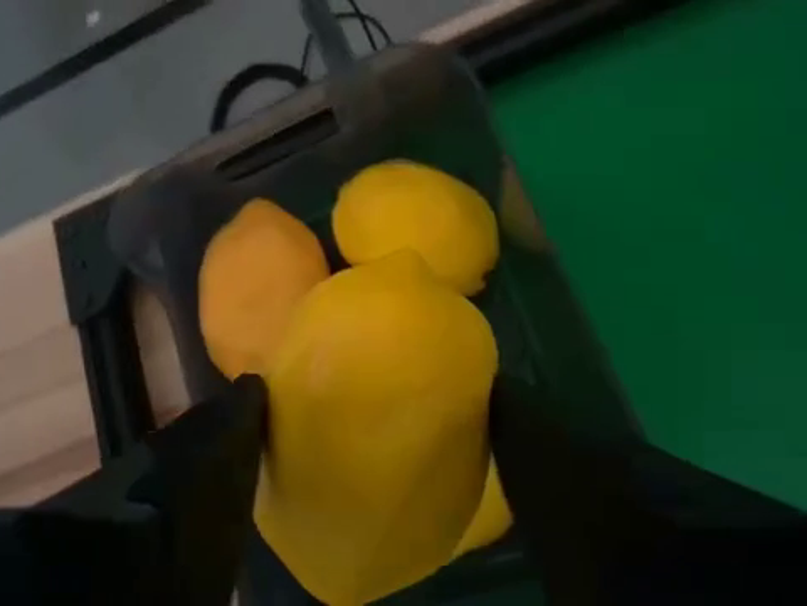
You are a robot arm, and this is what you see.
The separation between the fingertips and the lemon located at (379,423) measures 1.4cm.
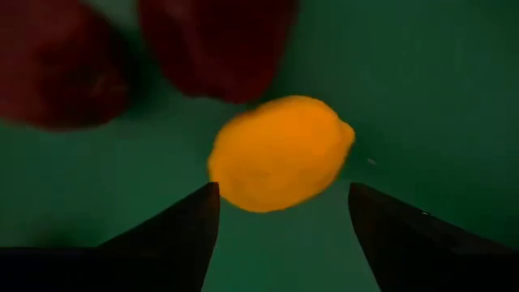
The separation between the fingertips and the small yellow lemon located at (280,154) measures 1.7cm.
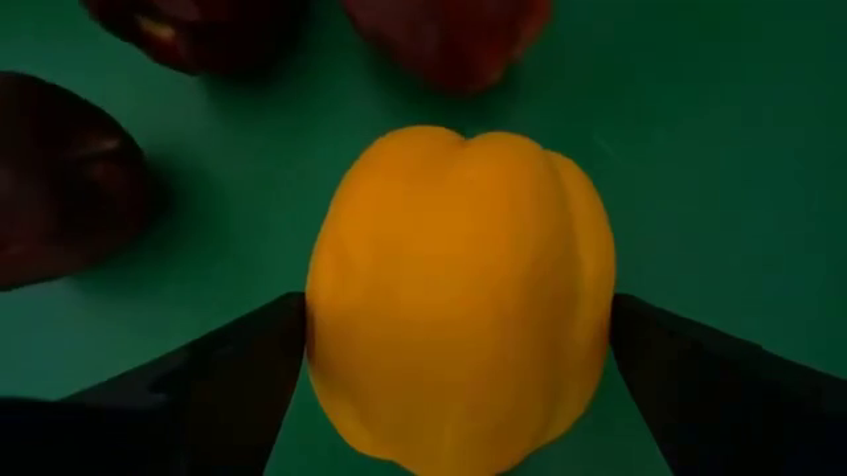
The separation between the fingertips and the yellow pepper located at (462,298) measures 2.5cm.
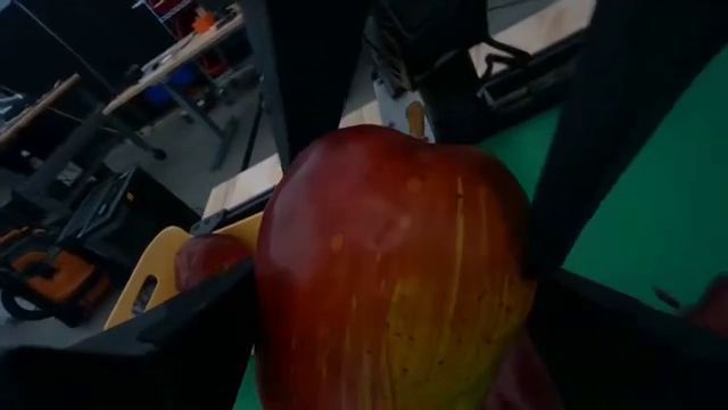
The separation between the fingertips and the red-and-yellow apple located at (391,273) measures 3.9cm.
